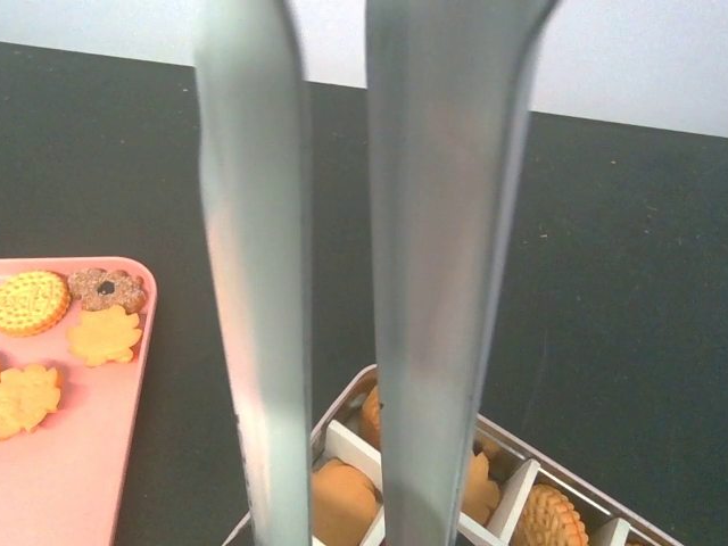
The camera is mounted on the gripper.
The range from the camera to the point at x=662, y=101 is 0.538m.
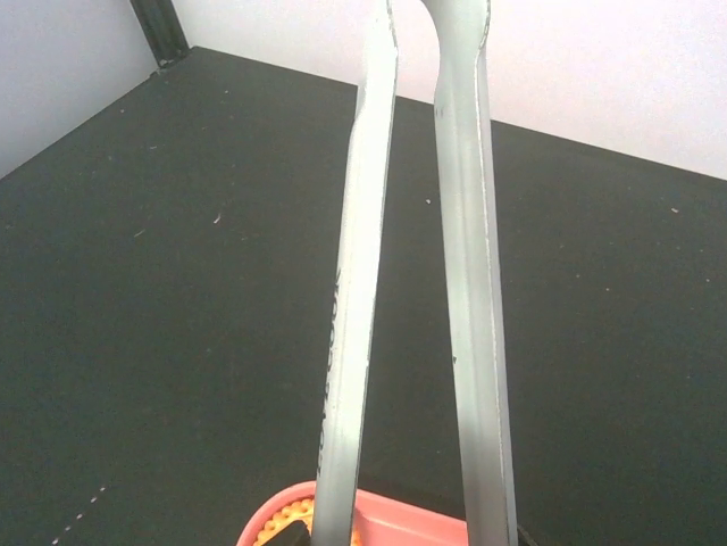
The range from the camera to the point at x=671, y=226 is 0.319m.
